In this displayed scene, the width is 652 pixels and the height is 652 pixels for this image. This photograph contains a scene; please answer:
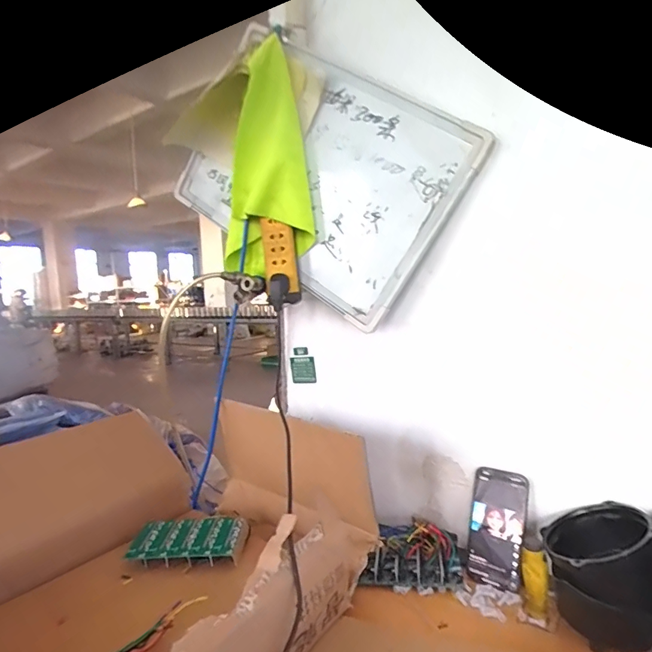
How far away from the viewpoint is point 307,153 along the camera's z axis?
0.77m

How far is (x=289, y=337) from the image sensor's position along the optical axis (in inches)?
35.98

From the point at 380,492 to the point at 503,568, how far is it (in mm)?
235

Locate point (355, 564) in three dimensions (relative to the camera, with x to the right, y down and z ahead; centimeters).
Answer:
(4.1, 33.7, 62.0)

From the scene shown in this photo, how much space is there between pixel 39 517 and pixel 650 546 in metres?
0.84

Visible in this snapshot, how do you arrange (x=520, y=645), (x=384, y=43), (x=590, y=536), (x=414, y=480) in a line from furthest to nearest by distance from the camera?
1. (x=414, y=480)
2. (x=384, y=43)
3. (x=590, y=536)
4. (x=520, y=645)

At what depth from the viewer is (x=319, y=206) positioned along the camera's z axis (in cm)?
77.9

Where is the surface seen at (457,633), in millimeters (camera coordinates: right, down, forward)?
(170, 397, 566)

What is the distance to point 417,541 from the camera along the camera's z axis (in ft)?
2.37

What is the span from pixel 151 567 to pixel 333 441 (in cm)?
32.1

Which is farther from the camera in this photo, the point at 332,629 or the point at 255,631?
the point at 332,629

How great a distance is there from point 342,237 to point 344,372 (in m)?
0.28

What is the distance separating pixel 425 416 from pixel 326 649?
1.324 ft

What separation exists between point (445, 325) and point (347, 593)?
0.44 metres

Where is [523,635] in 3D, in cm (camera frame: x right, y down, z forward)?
(25.0, 39.1, 55.5)

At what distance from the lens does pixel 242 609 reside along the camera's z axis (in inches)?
17.52

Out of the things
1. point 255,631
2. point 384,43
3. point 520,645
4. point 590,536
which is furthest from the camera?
point 384,43

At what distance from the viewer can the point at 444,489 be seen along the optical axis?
2.504 ft

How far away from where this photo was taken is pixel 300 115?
30.70 inches

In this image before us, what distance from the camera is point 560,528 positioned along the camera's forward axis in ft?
2.02

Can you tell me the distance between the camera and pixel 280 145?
2.483 ft

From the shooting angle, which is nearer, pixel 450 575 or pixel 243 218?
pixel 450 575
